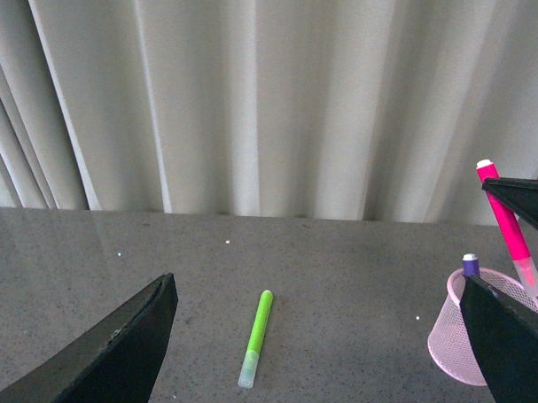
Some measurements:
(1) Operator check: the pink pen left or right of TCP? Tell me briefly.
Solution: Right!
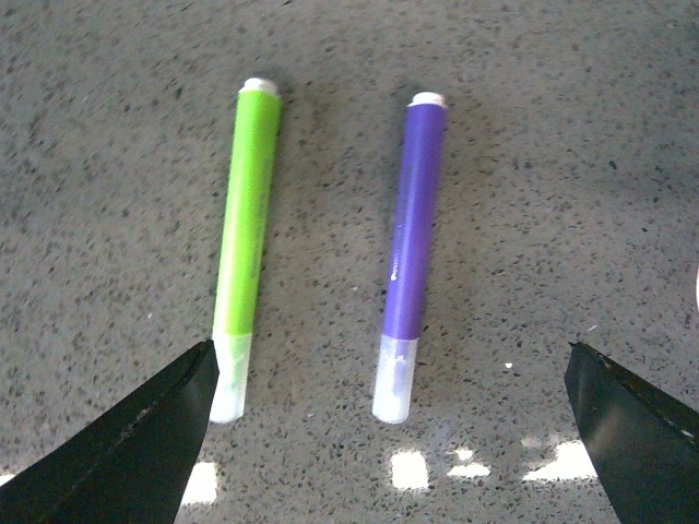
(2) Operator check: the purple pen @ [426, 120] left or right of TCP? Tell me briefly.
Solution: Right!
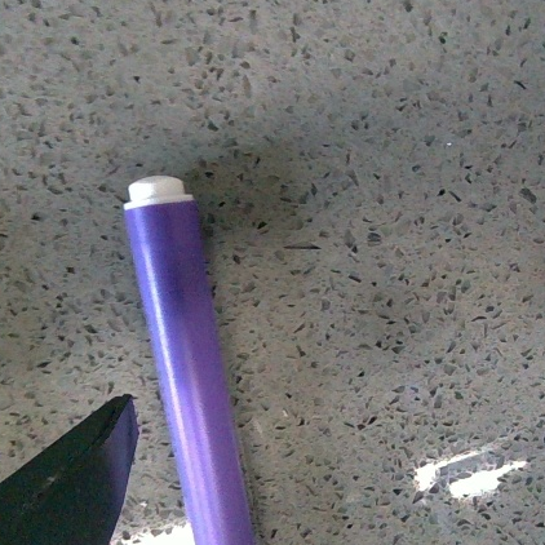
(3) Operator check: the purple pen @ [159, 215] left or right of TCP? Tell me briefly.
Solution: Left!
